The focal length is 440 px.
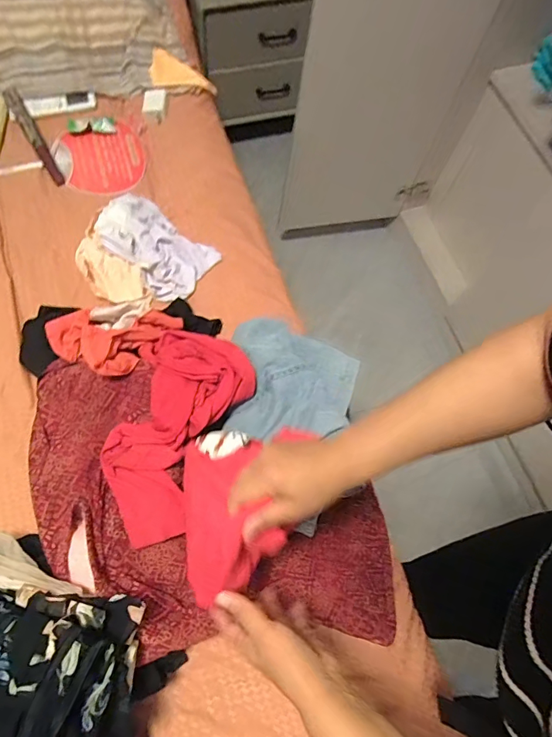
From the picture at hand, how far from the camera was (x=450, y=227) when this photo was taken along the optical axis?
162.9cm

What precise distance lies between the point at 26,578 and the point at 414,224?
5.165 feet

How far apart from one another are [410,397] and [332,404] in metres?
0.27

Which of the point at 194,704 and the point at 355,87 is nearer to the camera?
the point at 194,704

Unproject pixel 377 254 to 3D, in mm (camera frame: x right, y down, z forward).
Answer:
(343, -370, 1649)

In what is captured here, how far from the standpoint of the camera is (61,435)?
595 mm

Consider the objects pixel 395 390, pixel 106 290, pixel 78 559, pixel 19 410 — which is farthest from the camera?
pixel 395 390

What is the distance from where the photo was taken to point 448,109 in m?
1.42

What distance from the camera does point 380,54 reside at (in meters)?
1.33

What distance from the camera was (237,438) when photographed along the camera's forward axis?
0.52 m

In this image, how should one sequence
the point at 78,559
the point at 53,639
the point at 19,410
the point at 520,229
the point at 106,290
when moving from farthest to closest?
the point at 520,229 → the point at 106,290 → the point at 19,410 → the point at 78,559 → the point at 53,639

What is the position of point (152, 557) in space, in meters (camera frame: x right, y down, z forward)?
(-0.173, 0.267, 0.567)

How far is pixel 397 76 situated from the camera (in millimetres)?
1366

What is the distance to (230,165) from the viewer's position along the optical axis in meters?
1.09

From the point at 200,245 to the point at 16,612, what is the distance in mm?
733

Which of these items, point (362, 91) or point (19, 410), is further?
point (362, 91)

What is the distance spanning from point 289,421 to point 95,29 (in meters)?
1.10

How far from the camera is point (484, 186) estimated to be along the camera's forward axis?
155.1cm

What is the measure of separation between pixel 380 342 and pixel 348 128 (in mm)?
656

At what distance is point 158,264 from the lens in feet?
2.85

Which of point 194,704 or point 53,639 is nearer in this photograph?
point 53,639

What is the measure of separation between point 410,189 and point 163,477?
1.36 meters

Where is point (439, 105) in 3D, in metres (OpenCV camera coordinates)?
(0.451, -0.715, 1.425)
